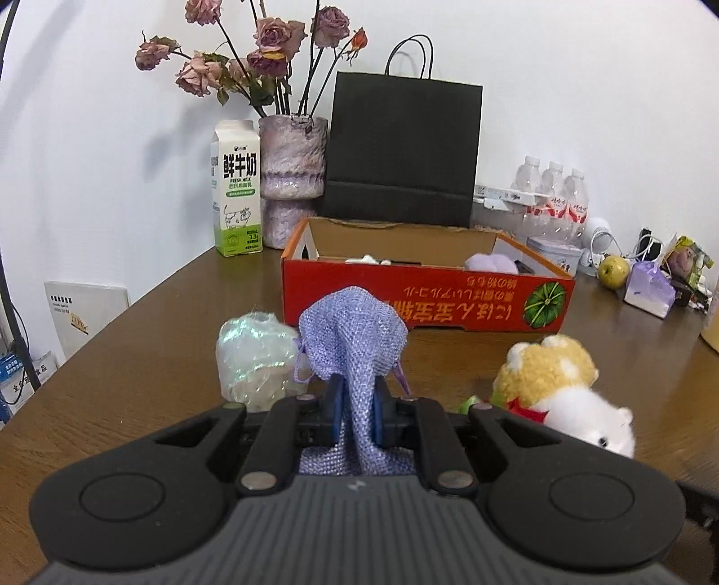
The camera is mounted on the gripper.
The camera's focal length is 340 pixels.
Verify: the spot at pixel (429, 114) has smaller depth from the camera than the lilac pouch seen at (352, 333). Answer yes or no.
no

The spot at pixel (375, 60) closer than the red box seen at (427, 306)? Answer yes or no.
no

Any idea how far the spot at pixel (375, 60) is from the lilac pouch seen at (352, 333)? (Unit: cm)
63.9cm

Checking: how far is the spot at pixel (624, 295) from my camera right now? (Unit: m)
0.499m

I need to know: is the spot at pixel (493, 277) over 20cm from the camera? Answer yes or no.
yes

